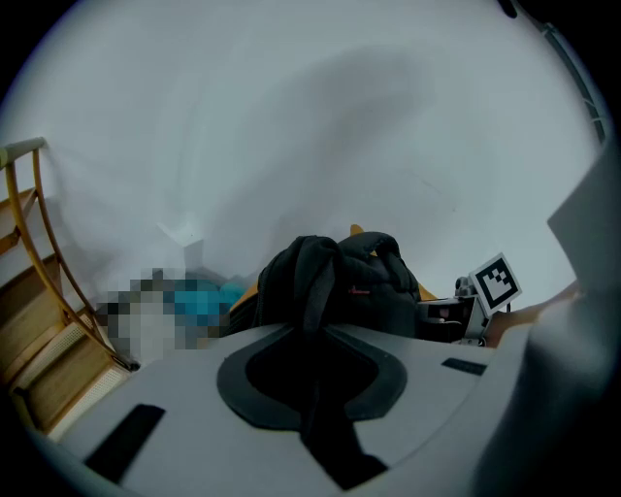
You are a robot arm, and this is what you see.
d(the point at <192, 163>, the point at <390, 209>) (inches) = 28
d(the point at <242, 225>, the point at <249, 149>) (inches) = 10
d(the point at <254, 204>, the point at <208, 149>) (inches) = 11
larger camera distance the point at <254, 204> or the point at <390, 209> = point at <254, 204>
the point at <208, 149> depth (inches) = 16
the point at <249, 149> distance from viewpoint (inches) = 15
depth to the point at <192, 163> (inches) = 17
